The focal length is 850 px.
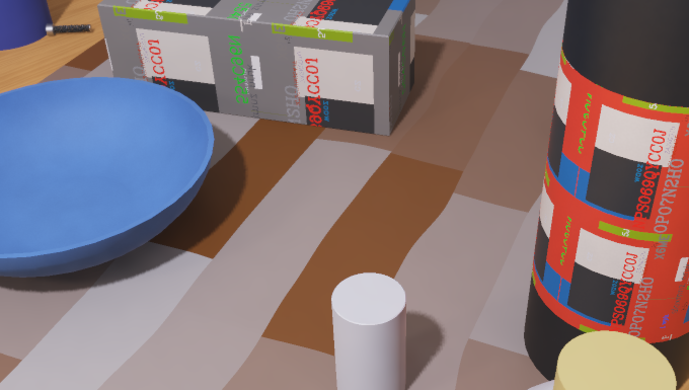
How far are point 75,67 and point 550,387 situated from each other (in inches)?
19.11

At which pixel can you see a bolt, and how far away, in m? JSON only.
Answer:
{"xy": [66, 28], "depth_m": 0.668}

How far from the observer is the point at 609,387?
213mm

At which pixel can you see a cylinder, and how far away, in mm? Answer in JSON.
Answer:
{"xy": [370, 340], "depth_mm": 337}

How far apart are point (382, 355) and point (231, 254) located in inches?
5.33

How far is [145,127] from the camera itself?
518mm

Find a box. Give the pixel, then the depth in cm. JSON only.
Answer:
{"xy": [266, 45], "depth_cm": 52.2}

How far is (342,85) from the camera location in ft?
1.717

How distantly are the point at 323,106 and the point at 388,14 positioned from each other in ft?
0.231

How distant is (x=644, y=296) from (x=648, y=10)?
4.58 inches

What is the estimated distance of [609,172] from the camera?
0.295 meters

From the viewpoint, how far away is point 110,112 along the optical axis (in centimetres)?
52.5

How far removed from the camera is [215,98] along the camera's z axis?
0.559 m

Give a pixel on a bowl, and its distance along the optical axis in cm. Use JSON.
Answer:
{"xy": [67, 173], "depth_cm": 50.8}

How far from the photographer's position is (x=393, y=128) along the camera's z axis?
0.544m

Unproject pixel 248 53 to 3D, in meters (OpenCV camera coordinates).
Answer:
(-0.059, -0.088, 0.530)

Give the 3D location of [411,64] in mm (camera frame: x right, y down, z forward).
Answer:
(45, -88, 569)

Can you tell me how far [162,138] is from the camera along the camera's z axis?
51.0cm
